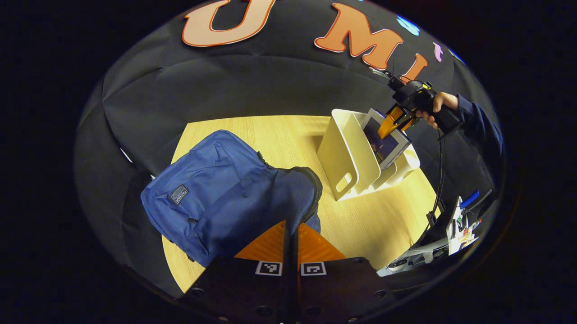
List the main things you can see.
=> A blue bag, a cream-coloured holder, a wooden table, a hand holding a black and orange gripper, and large letters on a dark backdrop.
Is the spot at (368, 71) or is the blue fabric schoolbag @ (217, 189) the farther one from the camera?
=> The more distant is the spot at (368, 71).
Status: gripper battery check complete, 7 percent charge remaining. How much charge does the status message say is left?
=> 7 percent
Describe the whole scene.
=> A wide-angle view shows a light wooden table with a blue bag on the left and a cream-coloured upright holder on the right. A person's hand at the right holds a black and orange gripper over the holder, and another gripper with orange fingers is at the bottom of the view. Behind the table is a dark backdrop with large orange letters on it.
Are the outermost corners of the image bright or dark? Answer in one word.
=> Dark
